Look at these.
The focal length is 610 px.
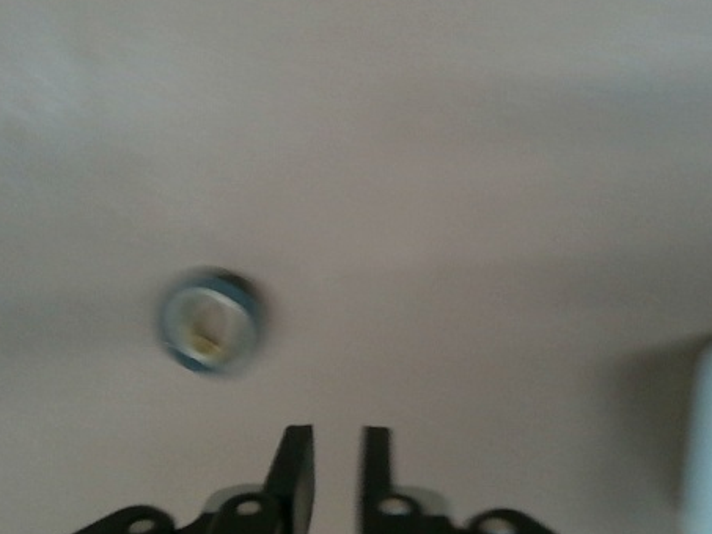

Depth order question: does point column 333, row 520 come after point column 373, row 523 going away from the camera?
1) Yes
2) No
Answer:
1)
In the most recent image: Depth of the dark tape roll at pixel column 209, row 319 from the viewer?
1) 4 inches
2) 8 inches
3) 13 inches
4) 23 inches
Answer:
3)
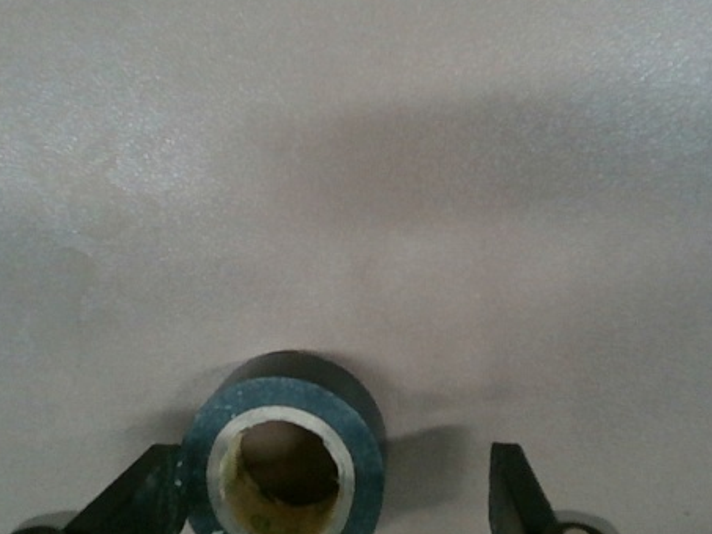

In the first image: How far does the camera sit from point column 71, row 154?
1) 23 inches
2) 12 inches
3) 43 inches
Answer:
2)
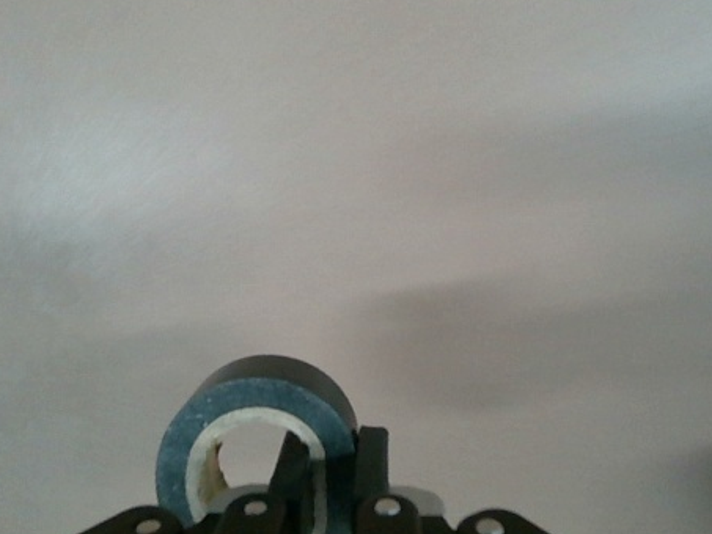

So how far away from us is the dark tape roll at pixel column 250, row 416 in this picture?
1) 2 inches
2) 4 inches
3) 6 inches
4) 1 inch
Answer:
3)
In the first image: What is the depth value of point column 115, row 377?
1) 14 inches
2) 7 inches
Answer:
1)
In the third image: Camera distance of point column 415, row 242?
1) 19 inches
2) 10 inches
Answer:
2)
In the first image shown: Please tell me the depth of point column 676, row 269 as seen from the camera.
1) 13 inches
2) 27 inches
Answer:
1)
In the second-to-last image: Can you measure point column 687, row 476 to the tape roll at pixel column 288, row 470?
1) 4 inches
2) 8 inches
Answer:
1)
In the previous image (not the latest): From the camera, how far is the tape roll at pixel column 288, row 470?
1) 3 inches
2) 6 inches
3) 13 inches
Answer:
2)
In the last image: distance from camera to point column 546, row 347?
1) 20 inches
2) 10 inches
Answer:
2)
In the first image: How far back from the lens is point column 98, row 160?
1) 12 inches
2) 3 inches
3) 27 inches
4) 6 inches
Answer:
1)
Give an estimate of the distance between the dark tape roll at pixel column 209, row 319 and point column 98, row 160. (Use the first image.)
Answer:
4 inches.
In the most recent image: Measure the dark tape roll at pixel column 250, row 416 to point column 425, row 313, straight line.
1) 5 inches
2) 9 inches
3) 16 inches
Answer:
1)
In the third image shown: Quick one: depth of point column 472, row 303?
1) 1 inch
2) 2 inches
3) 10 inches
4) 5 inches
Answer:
3)
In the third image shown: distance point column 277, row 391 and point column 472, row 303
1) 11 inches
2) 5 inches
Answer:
2)
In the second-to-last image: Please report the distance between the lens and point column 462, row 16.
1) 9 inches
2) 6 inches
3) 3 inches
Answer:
2)
